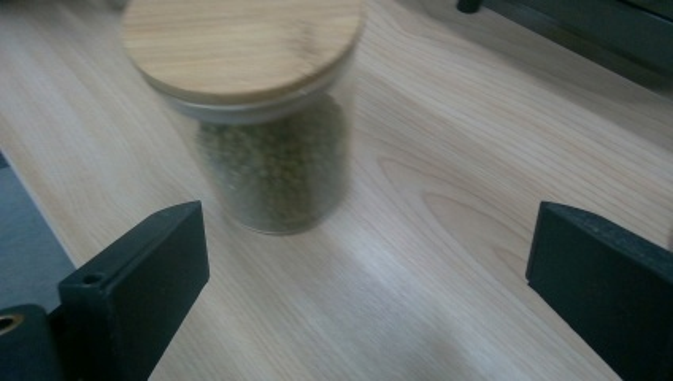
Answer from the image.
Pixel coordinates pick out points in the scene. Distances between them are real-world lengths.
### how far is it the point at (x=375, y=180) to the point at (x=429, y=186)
Around 2.7 cm

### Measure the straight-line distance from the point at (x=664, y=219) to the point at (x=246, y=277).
Around 19.7 cm

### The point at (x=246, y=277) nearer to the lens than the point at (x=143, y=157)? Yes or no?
Yes

